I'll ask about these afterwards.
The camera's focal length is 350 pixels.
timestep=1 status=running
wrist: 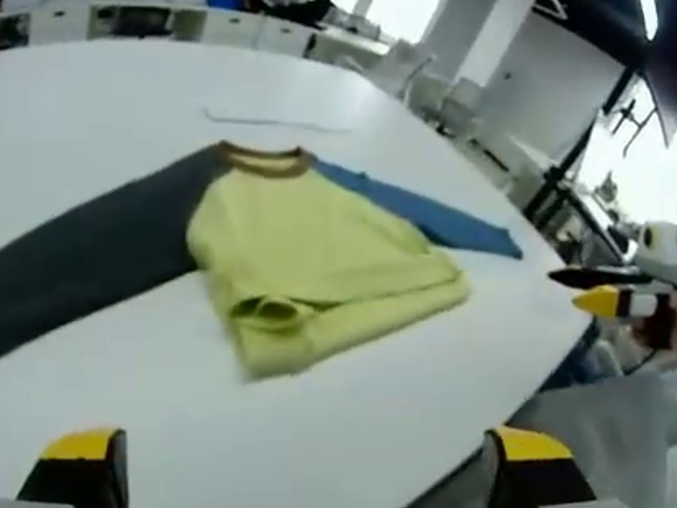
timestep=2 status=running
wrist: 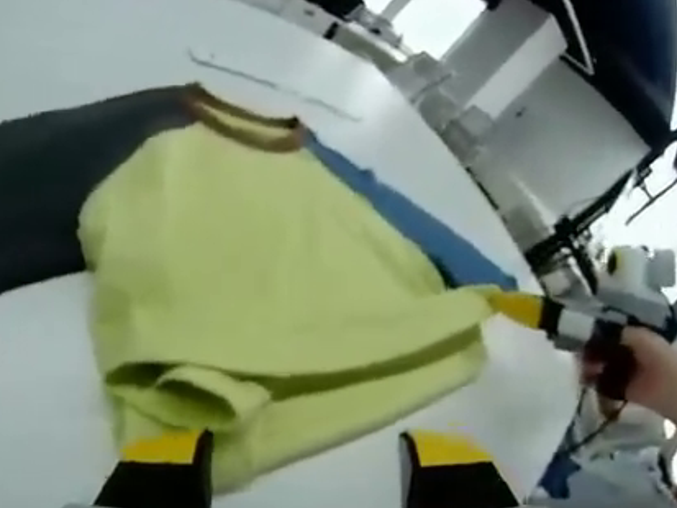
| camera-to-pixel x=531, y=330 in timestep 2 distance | 488 mm |
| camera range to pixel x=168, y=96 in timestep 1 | 524 mm |
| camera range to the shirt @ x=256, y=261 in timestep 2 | 211 mm |
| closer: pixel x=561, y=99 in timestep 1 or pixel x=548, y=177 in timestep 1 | pixel x=548, y=177 in timestep 1 |
